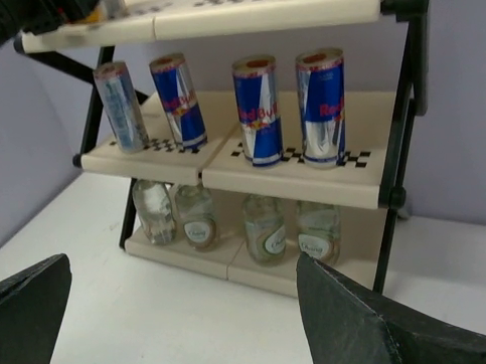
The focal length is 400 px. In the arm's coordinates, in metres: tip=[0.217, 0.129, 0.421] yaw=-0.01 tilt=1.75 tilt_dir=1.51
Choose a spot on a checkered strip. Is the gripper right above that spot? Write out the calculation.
Checkered strip: at (353, 159)
Going straight down, the gripper lands: below the picture
Gap right in the picture ≈ 0.159 m
Gap up in the picture ≈ 0.324 m
Picture right, in the arm's axes = (cos(yaw), sin(yaw)) = (cos(-0.01), sin(-0.01)) = (1.000, -0.010)
Picture up, in the arm's axes = (-sin(yaw), cos(yaw)) = (0.010, 1.000)
Move = gap right · picture right + gap up · picture up = 0.159 · (1.000, -0.010) + 0.324 · (0.010, 1.000) = (0.162, 0.322) m
Goal = tip + move = (0.217, 0.129) + (0.162, 0.322) = (0.379, 0.451) m
Distance to move = √(0.162² + 0.322²) = 0.360 m
Lined up (within 0.02 m)? 0.360 ≥ 0.02, so no
